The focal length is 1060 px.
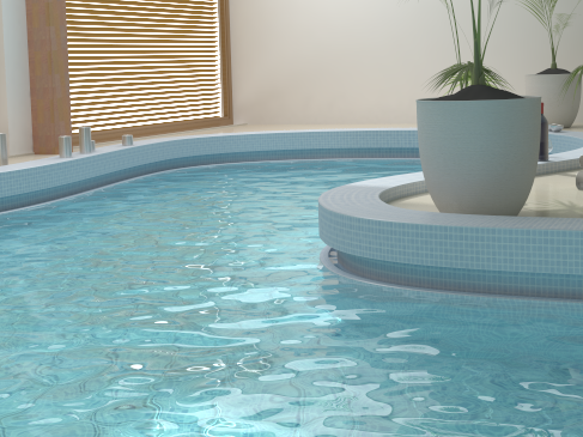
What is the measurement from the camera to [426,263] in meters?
5.15

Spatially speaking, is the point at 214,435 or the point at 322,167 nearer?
the point at 214,435

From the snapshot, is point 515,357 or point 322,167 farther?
point 322,167

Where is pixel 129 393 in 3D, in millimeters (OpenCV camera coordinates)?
(-561, 604, 3696)

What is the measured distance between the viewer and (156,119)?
14212 millimetres

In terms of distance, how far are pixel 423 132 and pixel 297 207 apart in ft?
9.11

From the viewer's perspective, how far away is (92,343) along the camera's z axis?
14.4 ft

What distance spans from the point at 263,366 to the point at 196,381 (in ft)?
0.94

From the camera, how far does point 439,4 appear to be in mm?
14154

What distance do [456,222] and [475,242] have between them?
0.17 m

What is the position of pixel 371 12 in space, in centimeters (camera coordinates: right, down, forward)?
(111, -284, 1457)

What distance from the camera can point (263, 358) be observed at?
161 inches

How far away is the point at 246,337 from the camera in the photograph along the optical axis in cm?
442

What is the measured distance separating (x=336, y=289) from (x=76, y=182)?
4.98 m

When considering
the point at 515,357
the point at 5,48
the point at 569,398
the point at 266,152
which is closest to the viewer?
the point at 569,398

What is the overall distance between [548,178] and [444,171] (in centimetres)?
219

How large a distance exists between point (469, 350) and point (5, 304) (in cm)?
230

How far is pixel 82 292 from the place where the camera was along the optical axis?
537cm

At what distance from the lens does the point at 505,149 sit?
5458 mm

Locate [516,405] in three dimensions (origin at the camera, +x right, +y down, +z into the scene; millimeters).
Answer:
(722, 598, 3480)

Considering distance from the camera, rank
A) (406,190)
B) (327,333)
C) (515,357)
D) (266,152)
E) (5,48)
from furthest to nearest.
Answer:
(266,152) > (5,48) > (406,190) > (327,333) > (515,357)

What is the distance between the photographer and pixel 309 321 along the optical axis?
4.65 metres

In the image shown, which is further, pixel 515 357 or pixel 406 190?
pixel 406 190
